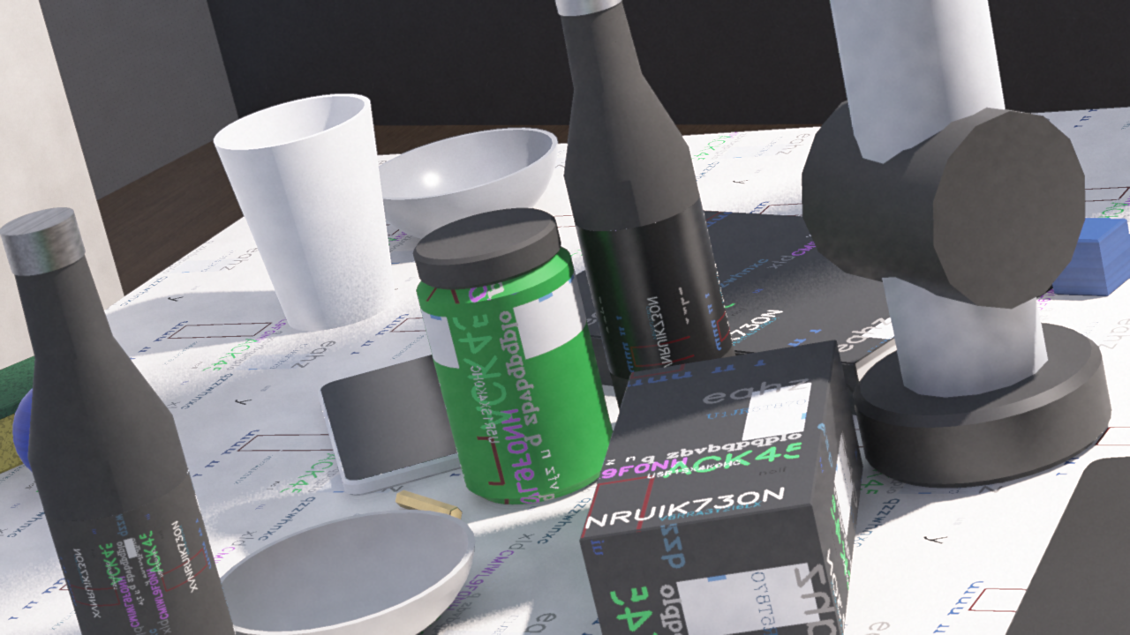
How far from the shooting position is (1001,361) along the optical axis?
135.4 centimetres

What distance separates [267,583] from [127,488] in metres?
0.169

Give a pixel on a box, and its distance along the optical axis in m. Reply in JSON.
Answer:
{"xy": [728, 499], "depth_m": 1.237}

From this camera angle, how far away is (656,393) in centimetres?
136.5

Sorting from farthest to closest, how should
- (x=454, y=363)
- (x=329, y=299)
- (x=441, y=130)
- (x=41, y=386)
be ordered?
(x=441, y=130) > (x=329, y=299) > (x=454, y=363) > (x=41, y=386)

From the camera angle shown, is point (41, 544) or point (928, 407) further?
point (41, 544)

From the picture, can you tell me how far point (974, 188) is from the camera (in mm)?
1310

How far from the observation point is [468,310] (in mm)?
1412

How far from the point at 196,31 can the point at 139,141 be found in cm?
24.8

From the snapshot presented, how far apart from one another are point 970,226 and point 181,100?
4.479 m

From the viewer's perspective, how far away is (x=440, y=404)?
157.7cm

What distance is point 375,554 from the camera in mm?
1393

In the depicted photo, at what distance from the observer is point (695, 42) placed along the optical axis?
16.623ft

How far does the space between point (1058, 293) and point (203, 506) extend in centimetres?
43.7

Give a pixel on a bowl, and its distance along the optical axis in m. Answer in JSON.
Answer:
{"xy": [466, 171], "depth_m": 1.917}

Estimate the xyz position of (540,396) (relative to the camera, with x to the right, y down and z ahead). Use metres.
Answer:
(-0.011, 0.036, 1.425)

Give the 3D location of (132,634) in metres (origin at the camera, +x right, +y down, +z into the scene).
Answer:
(-0.173, 0.127, 1.245)

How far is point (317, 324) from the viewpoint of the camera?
175.6 centimetres

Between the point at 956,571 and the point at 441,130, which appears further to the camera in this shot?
the point at 441,130
